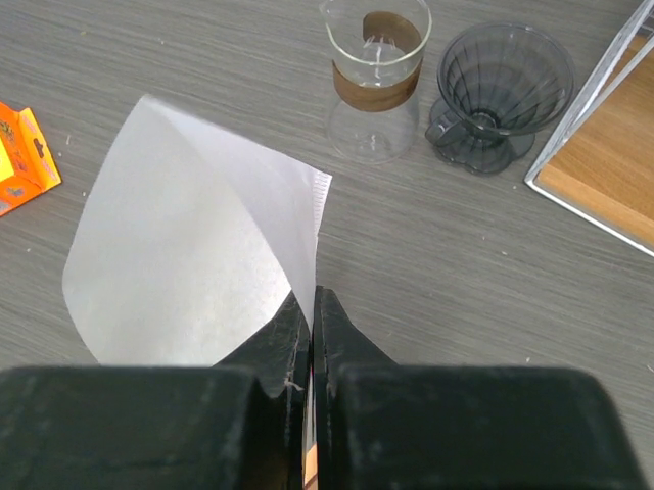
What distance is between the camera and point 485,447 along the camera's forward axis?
0.100 feet

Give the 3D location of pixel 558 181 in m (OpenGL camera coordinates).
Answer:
(0.204, 0.056, -0.390)

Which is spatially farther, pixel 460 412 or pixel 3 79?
pixel 3 79

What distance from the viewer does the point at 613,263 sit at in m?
0.379

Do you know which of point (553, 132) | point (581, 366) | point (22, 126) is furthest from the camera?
point (22, 126)

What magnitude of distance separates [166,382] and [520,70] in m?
0.414

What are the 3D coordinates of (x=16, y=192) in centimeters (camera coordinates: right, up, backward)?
(-29.5, 5.0, -41.2)

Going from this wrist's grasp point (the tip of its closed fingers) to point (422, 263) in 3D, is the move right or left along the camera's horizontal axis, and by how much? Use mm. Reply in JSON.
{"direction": "right", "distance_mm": 89}

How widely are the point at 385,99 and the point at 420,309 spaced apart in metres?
0.175

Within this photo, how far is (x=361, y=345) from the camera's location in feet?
0.304

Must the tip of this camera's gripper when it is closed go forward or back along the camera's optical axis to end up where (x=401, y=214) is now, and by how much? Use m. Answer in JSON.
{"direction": "forward", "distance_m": 0.255}

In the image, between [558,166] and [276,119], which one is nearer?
[558,166]

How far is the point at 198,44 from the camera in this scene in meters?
0.474

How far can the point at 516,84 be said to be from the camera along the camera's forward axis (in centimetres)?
38.1

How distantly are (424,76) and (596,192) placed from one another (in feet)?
0.637

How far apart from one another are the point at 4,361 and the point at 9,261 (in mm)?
94

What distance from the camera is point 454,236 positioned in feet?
1.297

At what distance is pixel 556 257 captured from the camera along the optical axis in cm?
38.4

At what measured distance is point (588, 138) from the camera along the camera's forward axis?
0.401m

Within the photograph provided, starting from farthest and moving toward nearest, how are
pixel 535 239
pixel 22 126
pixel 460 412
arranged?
pixel 22 126 → pixel 535 239 → pixel 460 412

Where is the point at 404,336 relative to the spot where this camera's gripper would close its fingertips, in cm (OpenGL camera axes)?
(7.0, -6.0, -22.3)

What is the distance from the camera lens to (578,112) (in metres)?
0.334

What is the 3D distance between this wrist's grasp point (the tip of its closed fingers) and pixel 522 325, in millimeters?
282

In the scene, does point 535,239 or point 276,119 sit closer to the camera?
point 535,239

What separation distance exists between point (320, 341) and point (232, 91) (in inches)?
16.25

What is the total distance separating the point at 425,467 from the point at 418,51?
1.016ft

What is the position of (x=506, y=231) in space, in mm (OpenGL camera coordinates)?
(159, 12, -394)
